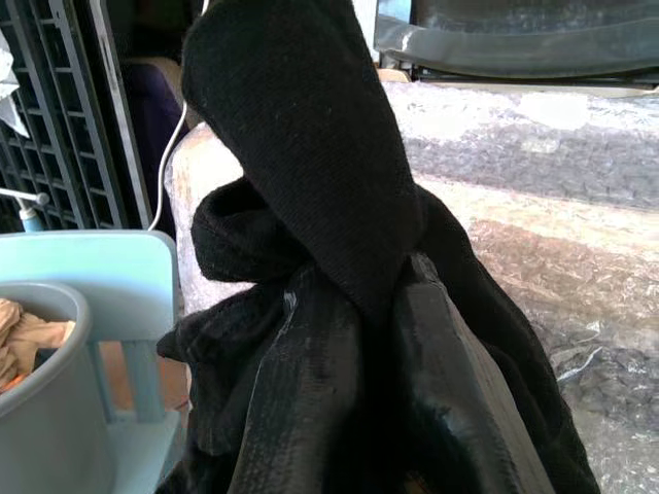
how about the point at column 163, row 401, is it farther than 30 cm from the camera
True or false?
True

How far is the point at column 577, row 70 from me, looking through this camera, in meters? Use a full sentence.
Relative to the camera, the point at column 577, row 70 sits at a depth of 0.499 m.

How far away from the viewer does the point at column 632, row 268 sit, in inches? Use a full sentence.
The point at column 632, row 268 is at a depth of 7.6 in.

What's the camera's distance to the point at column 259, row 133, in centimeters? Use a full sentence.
The depth of the point at column 259, row 133 is 6.5 cm.

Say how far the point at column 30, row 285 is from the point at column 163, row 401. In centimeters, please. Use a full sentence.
The distance of the point at column 30, row 285 from the point at column 163, row 401 is about 27.8 cm.

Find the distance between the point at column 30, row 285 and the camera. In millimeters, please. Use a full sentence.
The depth of the point at column 30, row 285 is 603 mm.

